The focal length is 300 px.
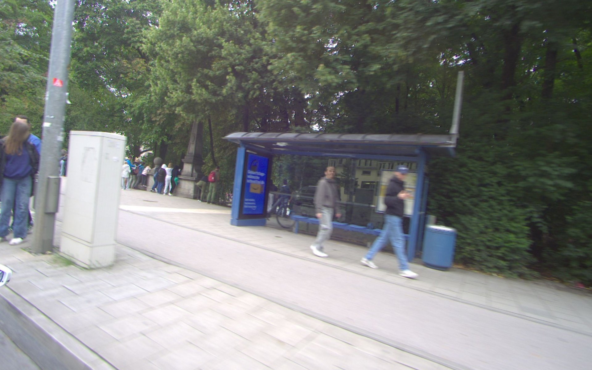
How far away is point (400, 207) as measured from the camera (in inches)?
201

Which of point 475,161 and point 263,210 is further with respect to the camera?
point 263,210

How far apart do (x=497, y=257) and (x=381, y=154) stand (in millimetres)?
3492

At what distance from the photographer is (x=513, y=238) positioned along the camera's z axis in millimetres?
6332

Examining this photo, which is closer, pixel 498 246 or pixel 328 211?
pixel 328 211

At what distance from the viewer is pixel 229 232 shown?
6939 millimetres

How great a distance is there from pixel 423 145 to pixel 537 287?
337 cm

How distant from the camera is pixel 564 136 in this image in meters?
6.91

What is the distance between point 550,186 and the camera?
6022 mm

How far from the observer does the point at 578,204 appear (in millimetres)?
6583

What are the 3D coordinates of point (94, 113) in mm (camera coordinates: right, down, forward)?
(-18545, -7048, 27773)

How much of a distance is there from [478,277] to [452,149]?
2457 mm

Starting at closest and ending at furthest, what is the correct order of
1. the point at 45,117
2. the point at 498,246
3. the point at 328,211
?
the point at 328,211 < the point at 498,246 < the point at 45,117

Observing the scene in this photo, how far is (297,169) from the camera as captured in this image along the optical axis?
976 centimetres

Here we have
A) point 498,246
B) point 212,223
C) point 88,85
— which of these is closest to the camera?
point 498,246

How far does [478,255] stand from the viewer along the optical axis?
261 inches

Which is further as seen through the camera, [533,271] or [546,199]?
[546,199]

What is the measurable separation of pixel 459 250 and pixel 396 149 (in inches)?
105

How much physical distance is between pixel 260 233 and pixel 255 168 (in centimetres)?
358

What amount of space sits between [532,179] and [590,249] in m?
1.72

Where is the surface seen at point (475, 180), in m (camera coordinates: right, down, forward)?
(3.97, -0.27, 6.78)

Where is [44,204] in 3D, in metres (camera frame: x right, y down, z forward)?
(-3.44, 0.15, 4.14)

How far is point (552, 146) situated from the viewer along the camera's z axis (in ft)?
23.1
